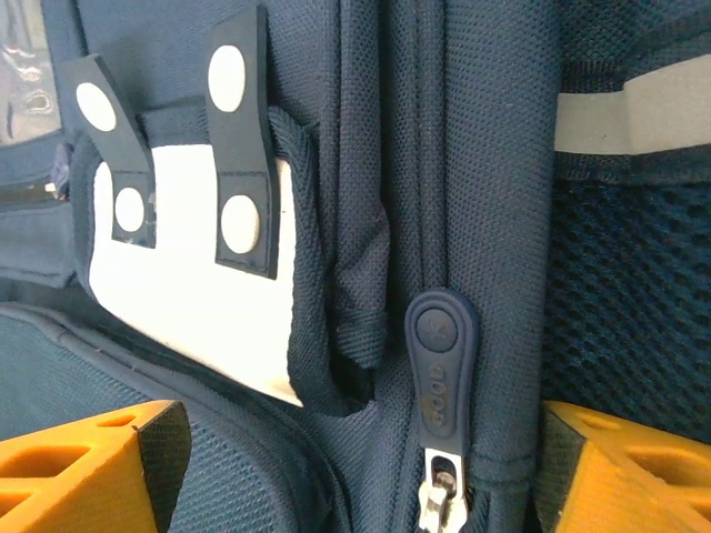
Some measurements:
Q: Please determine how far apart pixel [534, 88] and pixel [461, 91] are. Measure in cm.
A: 1.1 cm
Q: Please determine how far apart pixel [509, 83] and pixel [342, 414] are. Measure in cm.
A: 6.9 cm
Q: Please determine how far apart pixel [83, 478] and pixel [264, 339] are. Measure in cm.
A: 4.3 cm
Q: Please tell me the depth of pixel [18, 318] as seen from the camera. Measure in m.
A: Looks like 0.179 m.
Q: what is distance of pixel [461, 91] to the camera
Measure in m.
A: Roughly 0.071 m from the viewpoint.
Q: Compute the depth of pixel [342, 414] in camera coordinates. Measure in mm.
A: 90 mm.
